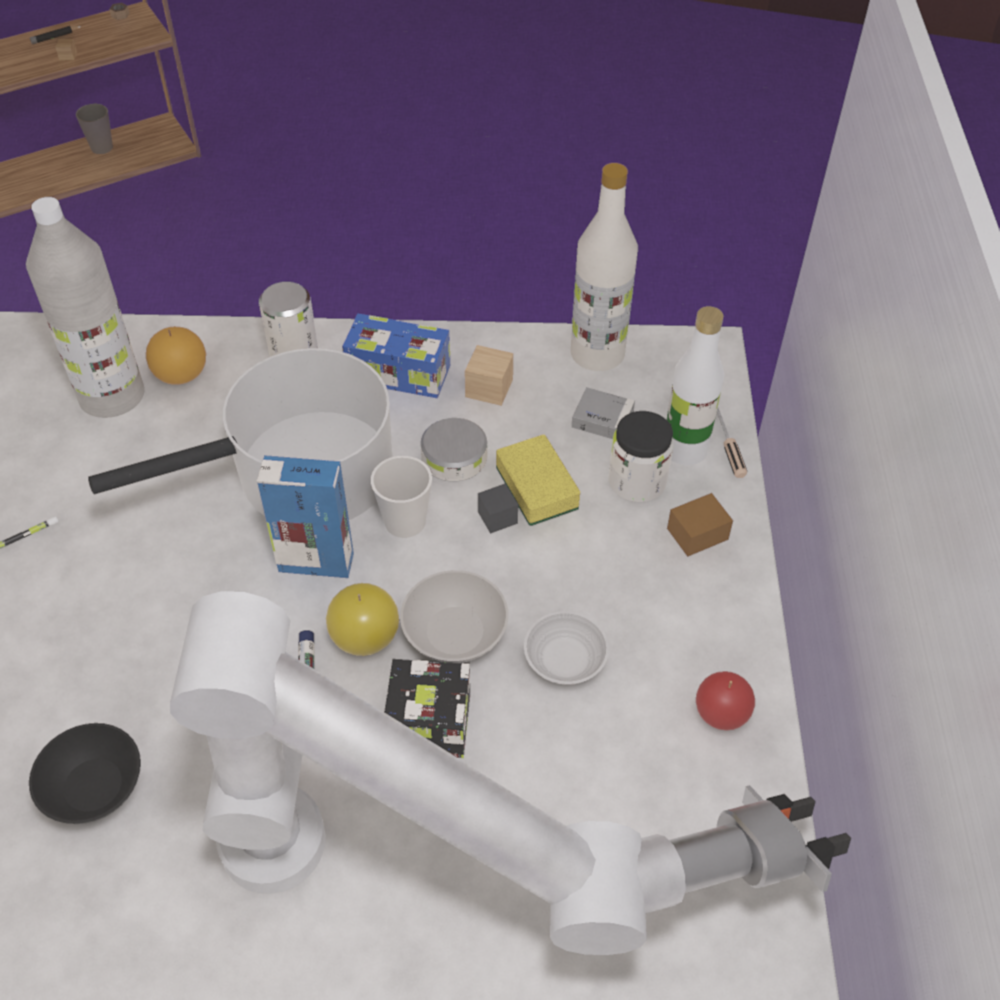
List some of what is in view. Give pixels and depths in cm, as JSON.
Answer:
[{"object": "pot", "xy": [291, 422], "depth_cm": 159.9}, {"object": "bottle", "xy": [83, 314], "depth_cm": 147.0}]

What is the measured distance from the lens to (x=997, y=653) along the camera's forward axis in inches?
37.75

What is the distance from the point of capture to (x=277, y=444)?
1.574 meters

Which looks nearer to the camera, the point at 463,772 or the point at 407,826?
the point at 463,772

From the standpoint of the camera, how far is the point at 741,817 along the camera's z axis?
1114mm

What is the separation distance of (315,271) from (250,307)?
18.6 cm

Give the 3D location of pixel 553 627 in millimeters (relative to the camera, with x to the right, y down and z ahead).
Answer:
(61, 146, 1390)

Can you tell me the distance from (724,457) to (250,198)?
186.2 centimetres

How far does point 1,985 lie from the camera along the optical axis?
1.151 m

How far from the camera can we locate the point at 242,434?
153.7cm

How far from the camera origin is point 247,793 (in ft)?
3.536

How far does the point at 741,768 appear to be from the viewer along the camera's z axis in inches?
51.02

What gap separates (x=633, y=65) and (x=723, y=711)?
2.583 metres

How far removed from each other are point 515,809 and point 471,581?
43.7 cm

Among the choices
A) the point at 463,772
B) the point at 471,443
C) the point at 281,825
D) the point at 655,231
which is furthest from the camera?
the point at 655,231

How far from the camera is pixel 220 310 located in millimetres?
2777

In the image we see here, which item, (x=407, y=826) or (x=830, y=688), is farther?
(x=830, y=688)

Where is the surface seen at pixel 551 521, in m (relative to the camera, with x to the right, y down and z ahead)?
(0.064, 0.027, 1.503)
